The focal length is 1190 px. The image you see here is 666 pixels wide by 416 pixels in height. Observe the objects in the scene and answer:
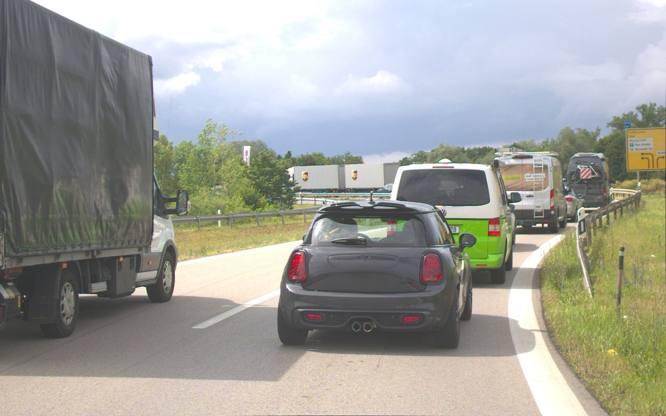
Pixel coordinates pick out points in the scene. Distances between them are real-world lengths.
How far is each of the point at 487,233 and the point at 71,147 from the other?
8349 mm

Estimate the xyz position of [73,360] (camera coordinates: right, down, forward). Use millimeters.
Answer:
(-2317, 1399, 10680)

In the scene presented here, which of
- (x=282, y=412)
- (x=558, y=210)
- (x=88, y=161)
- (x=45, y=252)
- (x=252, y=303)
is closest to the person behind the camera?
(x=282, y=412)

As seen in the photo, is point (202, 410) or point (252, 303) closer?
point (202, 410)

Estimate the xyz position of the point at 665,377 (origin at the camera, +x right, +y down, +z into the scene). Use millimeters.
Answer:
(2614, 1346, 9281)

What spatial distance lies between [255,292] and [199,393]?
28.9 feet

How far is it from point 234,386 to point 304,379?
639 mm

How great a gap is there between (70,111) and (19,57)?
4.34 feet

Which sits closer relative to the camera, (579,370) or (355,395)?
(355,395)

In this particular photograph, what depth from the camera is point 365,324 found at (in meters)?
11.4

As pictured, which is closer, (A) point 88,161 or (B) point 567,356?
(B) point 567,356

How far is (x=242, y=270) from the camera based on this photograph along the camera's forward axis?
22.6 meters

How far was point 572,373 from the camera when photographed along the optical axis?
33.1 feet

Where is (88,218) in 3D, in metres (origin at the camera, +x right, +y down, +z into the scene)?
(-2.52, 0.15, 12.38)

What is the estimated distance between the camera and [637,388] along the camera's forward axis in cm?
914

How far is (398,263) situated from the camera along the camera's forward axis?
1086cm

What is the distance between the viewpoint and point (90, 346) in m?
11.7

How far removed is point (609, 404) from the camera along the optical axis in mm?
8764

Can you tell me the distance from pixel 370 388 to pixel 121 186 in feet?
15.8

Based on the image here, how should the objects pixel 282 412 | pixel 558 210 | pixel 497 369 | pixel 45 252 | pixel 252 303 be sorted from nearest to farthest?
pixel 282 412
pixel 497 369
pixel 45 252
pixel 252 303
pixel 558 210

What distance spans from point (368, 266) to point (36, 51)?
3.59 m

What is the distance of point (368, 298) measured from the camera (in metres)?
10.9

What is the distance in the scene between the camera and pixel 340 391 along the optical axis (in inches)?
360
